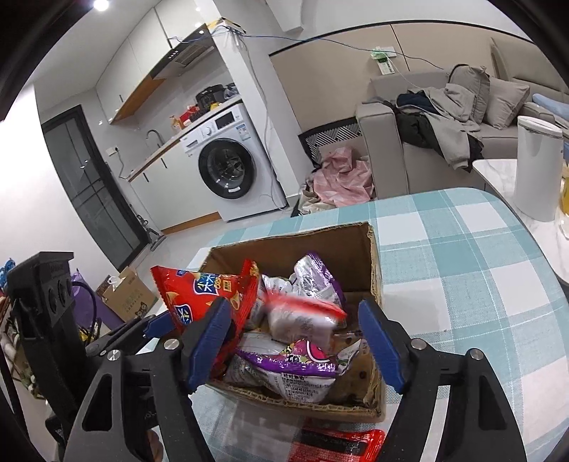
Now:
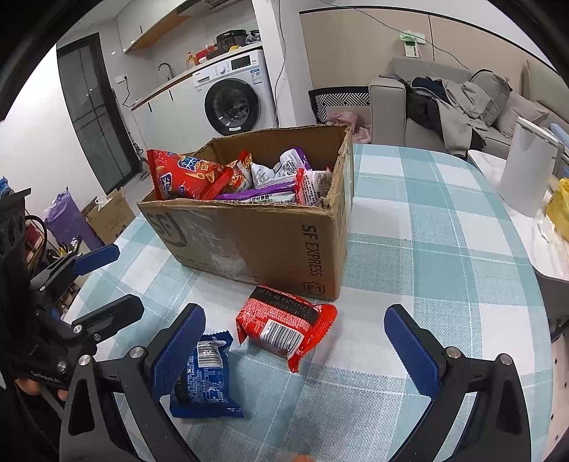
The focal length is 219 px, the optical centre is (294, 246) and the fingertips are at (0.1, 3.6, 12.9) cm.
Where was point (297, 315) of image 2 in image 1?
[347, 452]
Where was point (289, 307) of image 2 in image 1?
[338, 448]
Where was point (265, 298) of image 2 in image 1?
[313, 442]
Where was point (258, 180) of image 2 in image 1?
[274, 297]
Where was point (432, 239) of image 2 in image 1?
[472, 320]
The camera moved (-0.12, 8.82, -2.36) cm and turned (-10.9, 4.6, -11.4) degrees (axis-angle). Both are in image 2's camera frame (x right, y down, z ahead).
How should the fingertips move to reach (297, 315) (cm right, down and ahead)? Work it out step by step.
Same point in image 1: (347, 452)
Lens distortion: too large to triangulate
Depth by eye ≈ 16.1 cm
Right of the camera ≈ 0.2 cm
Down from the camera ≈ 5.3 cm
Offset = (right, down, depth) − fingertips = (0.2, 5.3, 16.1) − (0.1, 3.6, 12.9) = (0.1, 1.7, 3.2) cm
If I closed now, would that point be between the fingertips? no
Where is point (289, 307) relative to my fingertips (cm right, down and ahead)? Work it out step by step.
Same point in image 1: (338, 448)
Lens distortion: too large to triangulate
Depth by eye ≈ 16.5 cm
Right of the camera ≈ -0.4 cm
Down from the camera ≈ 4.8 cm
Offset = (right, down, depth) − fingertips = (-0.4, 4.8, 16.5) − (0.1, 3.6, 12.9) = (-0.5, 1.2, 3.6) cm
If I closed now, would that point be between the fingertips? no
